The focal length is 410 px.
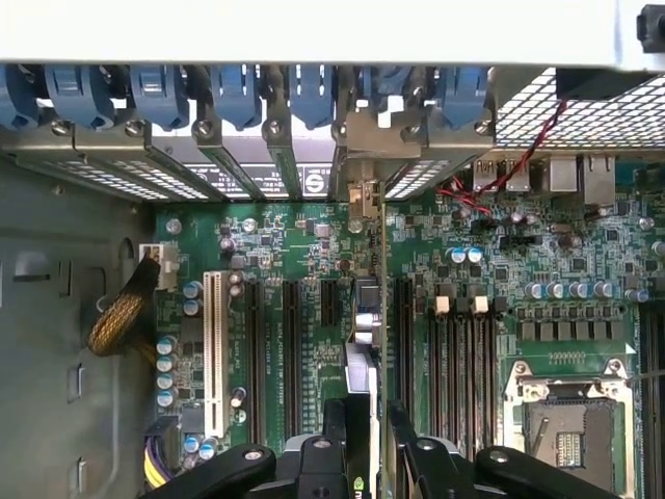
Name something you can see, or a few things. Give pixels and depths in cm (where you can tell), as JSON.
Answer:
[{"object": "gpu", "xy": [364, 313]}, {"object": "green motherboard", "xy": [302, 234], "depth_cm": 22.9}, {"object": "CPU socket", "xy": [565, 436], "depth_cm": 23.0}]

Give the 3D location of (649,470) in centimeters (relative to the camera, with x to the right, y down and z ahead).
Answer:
(18.3, 12.4, 23.3)

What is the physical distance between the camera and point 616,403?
23.2 cm

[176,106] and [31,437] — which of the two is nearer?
[176,106]

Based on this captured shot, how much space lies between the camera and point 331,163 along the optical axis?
0.15m

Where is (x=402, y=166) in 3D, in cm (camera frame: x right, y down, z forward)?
(2.5, -3.1, 14.3)

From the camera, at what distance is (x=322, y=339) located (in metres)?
0.23

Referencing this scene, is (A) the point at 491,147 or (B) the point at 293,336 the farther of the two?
(B) the point at 293,336

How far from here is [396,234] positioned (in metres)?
0.23

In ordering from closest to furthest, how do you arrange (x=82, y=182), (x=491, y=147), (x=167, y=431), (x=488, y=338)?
(x=491, y=147), (x=82, y=182), (x=167, y=431), (x=488, y=338)

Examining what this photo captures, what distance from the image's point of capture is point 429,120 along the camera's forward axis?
0.386ft

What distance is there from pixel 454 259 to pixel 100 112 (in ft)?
0.59

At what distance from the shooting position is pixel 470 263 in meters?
0.23

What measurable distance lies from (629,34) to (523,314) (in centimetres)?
17.6

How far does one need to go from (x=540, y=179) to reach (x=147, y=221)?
0.21 meters

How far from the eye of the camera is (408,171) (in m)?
0.15

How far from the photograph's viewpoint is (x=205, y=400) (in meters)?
0.21

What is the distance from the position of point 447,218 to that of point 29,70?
194 millimetres
